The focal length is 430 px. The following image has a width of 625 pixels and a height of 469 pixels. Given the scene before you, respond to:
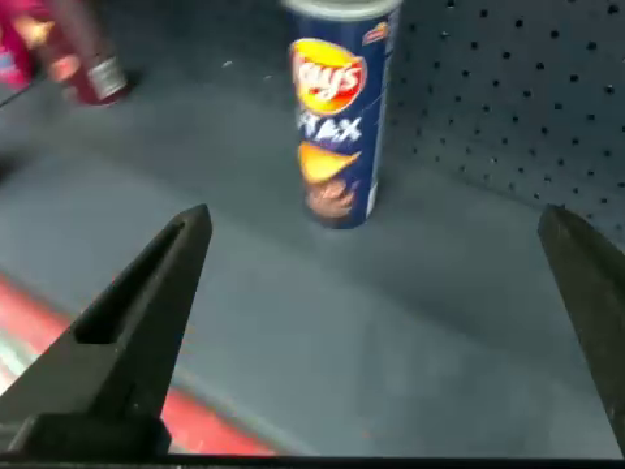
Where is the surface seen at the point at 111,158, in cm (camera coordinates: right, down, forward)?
(-19.8, -7.5, 43.8)

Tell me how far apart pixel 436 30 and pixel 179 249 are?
29.7cm

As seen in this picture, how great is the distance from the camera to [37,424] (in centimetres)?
6.3

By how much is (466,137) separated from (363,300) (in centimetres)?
17.2

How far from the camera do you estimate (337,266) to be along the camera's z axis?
0.37 m

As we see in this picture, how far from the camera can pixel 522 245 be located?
1.227 ft

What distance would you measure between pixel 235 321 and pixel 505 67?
0.932ft

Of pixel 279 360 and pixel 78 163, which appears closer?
pixel 279 360

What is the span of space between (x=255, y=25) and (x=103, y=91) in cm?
17.7

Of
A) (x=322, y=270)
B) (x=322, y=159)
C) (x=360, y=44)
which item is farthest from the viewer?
(x=322, y=270)

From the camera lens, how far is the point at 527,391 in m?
0.31

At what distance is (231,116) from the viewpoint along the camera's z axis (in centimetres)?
47.3

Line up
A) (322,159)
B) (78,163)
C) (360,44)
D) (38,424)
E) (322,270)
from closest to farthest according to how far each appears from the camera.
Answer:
(38,424)
(360,44)
(322,159)
(322,270)
(78,163)

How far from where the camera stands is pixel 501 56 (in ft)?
1.02

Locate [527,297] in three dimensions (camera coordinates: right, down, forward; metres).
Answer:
(0.180, 0.053, 0.347)

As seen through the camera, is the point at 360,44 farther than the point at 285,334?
No

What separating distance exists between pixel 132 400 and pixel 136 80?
0.50 meters

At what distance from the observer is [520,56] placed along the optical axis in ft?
1.00

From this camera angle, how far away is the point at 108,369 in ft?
0.24

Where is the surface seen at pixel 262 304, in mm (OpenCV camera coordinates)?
(-39, 56, 348)

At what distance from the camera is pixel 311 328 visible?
33.6 cm

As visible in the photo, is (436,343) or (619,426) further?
(436,343)

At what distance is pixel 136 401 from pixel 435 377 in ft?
0.90
